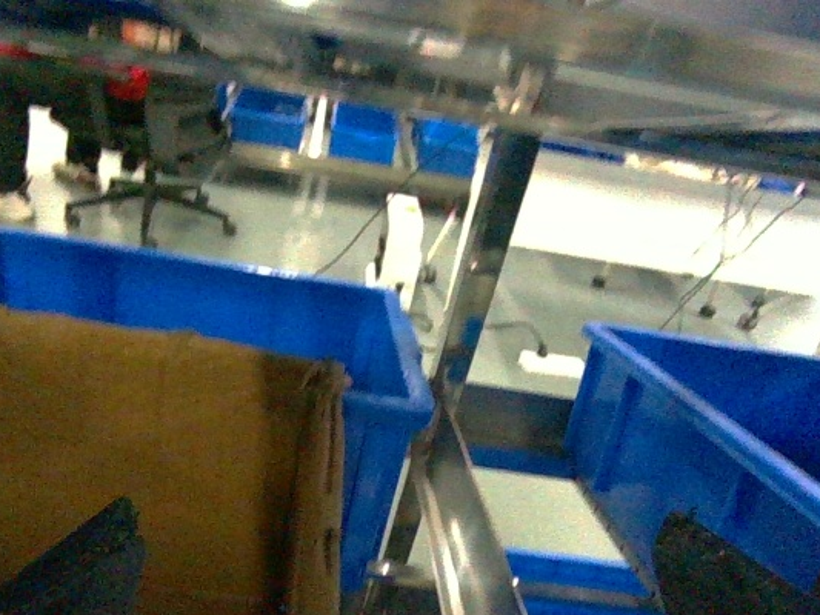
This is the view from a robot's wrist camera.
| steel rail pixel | (486, 585) |
